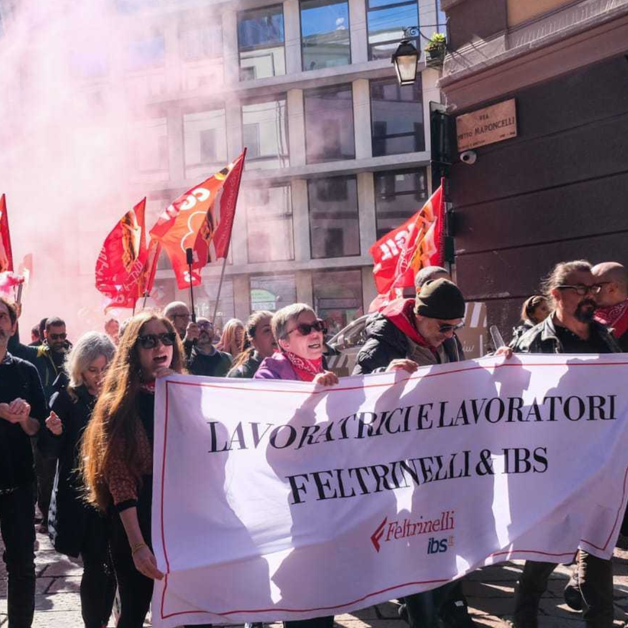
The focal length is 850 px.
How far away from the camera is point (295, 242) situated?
27.9 metres

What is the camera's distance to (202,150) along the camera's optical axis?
95.6 ft

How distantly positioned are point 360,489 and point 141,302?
24812 millimetres

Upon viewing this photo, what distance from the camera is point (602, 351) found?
417cm

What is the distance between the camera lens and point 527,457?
3.75m

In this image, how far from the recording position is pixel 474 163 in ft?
31.2

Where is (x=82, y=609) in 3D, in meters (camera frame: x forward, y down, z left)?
(4.05, 1.41, 1.11)

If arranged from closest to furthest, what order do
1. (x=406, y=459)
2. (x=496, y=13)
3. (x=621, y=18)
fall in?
(x=406, y=459) < (x=621, y=18) < (x=496, y=13)

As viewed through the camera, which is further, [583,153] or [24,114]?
[24,114]

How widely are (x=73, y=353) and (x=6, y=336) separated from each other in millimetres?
370

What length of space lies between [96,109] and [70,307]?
7.22 metres

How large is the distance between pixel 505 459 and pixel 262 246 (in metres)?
24.7

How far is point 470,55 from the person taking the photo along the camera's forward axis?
369 inches

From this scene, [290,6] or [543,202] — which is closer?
[543,202]

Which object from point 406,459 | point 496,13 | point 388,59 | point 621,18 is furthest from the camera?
point 388,59

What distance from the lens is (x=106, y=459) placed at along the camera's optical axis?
3292 mm

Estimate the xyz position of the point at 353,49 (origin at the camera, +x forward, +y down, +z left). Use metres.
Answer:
(27.28, -8.55, -1.28)

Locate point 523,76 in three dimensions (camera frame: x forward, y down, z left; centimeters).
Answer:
(869, -244, -215)

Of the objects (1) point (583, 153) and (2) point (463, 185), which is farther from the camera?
(2) point (463, 185)

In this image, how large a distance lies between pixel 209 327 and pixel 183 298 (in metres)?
21.8

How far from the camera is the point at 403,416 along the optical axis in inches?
144

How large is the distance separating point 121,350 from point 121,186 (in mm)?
27382

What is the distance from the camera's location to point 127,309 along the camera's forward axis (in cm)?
1408
